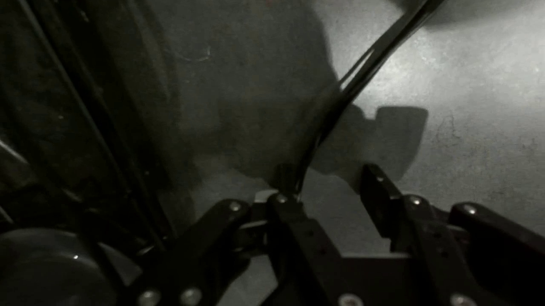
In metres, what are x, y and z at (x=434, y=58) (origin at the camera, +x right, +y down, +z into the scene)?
(0.075, -0.044, 0.145)

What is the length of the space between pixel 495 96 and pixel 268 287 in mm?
180

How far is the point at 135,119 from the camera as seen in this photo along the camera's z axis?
0.168 metres

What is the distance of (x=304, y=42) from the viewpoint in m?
0.145

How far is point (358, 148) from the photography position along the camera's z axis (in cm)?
16.8

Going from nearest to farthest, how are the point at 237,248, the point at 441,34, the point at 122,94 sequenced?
the point at 237,248 < the point at 441,34 < the point at 122,94

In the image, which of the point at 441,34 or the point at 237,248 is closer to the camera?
the point at 237,248

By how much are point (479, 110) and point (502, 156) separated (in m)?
0.031

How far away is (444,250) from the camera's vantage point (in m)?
0.090

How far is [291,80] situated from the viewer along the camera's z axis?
0.154 metres

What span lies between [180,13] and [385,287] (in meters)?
0.137

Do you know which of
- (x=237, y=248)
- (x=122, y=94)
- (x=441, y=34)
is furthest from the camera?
(x=122, y=94)

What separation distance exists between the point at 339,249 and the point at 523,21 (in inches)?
5.96

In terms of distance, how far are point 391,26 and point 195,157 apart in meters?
0.120

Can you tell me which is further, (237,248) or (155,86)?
(155,86)

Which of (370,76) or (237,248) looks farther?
(370,76)

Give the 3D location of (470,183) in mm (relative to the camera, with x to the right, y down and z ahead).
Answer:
(109, 17, 173)

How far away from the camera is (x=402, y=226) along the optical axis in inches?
4.48

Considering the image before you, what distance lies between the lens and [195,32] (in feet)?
0.481

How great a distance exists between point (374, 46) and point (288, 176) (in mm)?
73

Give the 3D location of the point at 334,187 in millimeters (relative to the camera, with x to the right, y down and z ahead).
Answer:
(36, 20, 180)

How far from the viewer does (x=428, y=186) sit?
0.576 ft

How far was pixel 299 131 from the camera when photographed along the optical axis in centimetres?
16.6
